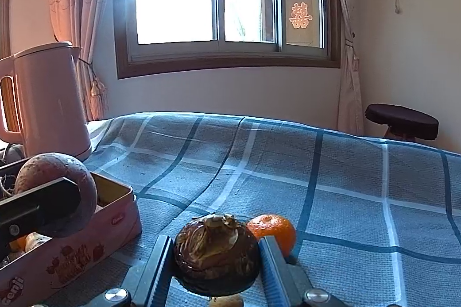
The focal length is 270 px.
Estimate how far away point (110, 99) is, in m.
1.155
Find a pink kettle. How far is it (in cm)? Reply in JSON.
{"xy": [47, 100], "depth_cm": 40.6}
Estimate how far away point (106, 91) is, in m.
1.053
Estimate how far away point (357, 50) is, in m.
2.024
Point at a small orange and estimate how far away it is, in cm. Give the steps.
Pixel: (268, 224)
Edge pixels: (255, 217), (294, 243)
Size in the image = √((294 - 255)² + (243 - 217)²) = 47 px
Physical size ≈ 4.2 cm
Distance from the camera = focal length × physical size / size in the image = 270 × 4.2 / 47 = 24.1 cm
